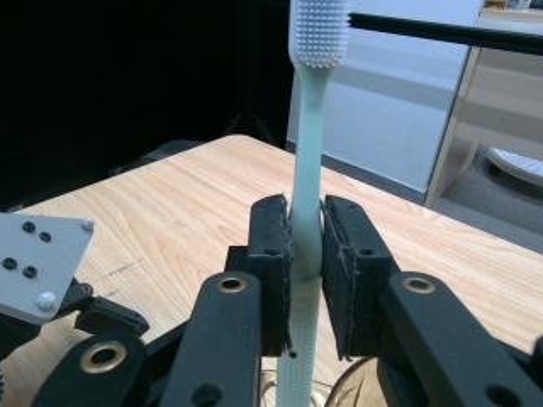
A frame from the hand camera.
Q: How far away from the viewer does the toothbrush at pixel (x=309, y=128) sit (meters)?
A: 0.095 meters
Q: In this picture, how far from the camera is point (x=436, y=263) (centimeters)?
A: 33.5 centimeters
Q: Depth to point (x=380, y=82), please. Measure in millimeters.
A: 1491 millimeters
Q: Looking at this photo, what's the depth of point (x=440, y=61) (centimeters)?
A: 132.5 centimeters
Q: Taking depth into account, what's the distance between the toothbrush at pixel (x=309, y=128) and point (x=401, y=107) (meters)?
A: 1.525 meters
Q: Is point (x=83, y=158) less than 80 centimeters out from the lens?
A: No
